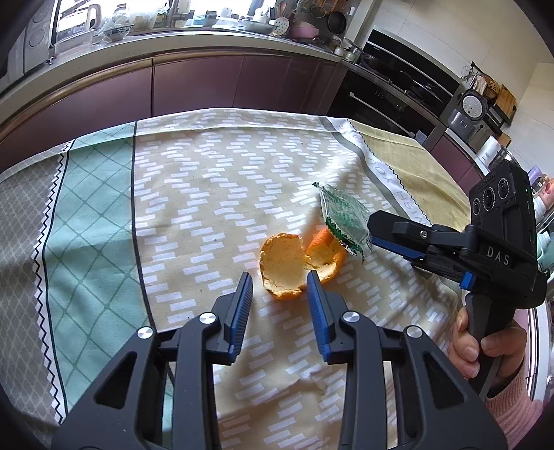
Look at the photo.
1. Can you tell how far the orange peel located at (x=294, y=265) is from the camera? In inches, please. No need to be exact.
Around 5 inches.
2. In this image, which is closer: the patterned tablecloth located at (x=208, y=194) or the spot at pixel (x=171, y=67)?
The patterned tablecloth located at (x=208, y=194).
3. Estimate the distance that separates the orange peel located at (x=294, y=265) and the spot at pixel (x=331, y=267). In inches, please. No need to be exact.
Around 1 inch.
4. Looking at this photo, is the spot at pixel (x=302, y=66) or the oven located at (x=369, y=99) farther from where the picture was taken?
The oven located at (x=369, y=99).
5. Depth of the spot at pixel (x=230, y=281) from the viewer? In inches, please. No need to be exact.
Around 5 inches.
6. Which is nearer to us in this shot, the spot at pixel (x=307, y=319) or the spot at pixel (x=186, y=385)?
The spot at pixel (x=186, y=385).
7. What's the depth to the spot at pixel (x=243, y=374)? In inches, please. No need to be exact.
Around 4 inches.
